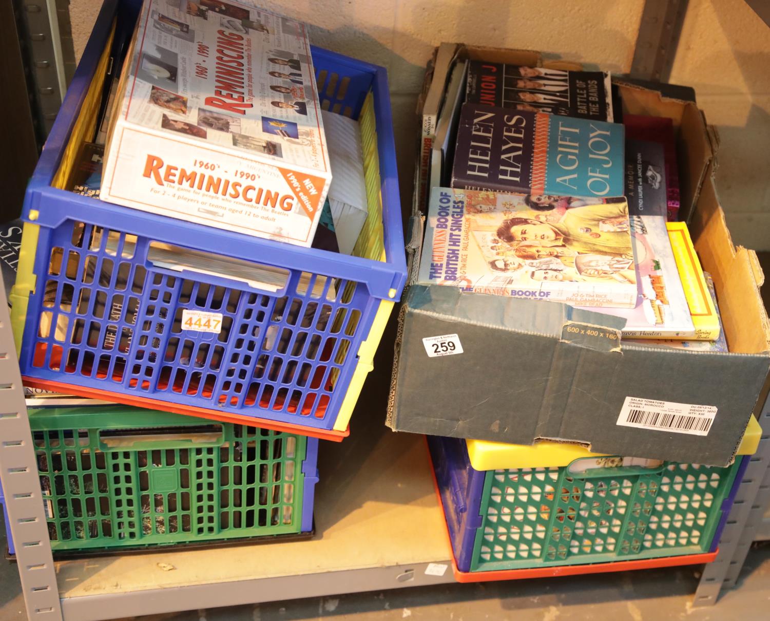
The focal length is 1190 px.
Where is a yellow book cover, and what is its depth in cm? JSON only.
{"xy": [694, 283], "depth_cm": 138.5}
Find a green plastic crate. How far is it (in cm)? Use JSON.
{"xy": [578, 508], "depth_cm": 142.3}
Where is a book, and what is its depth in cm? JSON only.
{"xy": [530, 249], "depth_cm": 135.2}
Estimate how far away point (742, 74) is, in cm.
163.5
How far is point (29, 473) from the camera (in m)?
1.266
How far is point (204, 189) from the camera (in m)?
1.135
